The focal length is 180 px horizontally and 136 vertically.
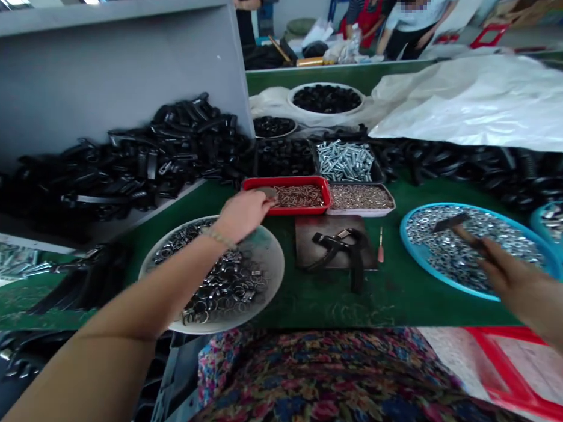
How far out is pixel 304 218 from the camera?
449 millimetres

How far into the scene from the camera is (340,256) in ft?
1.26

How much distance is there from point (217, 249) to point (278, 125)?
63.2 centimetres

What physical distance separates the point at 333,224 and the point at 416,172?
0.32m

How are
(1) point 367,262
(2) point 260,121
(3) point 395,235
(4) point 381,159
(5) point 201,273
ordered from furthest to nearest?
1. (2) point 260,121
2. (4) point 381,159
3. (3) point 395,235
4. (1) point 367,262
5. (5) point 201,273

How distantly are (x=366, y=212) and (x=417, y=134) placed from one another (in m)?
0.28

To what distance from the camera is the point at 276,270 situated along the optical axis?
36.1cm

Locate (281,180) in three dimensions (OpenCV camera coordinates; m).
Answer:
(-0.001, -0.102, 0.457)

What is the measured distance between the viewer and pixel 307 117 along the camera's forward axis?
0.66m

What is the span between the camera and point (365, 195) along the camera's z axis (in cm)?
46.9

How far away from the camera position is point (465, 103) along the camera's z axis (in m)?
0.40

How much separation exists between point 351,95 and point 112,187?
35.88 inches

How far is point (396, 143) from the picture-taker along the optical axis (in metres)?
0.56

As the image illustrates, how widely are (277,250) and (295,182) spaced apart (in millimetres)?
220

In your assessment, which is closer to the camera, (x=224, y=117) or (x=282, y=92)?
(x=224, y=117)

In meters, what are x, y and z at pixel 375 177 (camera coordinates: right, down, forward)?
(0.249, -0.119, 0.511)

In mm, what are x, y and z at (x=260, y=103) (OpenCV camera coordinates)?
(-81, -535, 660)

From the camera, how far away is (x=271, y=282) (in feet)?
1.16

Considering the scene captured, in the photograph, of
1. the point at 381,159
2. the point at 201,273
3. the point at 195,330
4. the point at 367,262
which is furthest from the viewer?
the point at 381,159

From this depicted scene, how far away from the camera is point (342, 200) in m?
0.46

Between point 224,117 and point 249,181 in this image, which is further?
point 224,117

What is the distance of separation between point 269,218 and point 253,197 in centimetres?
18.9

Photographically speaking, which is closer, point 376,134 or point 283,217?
point 283,217
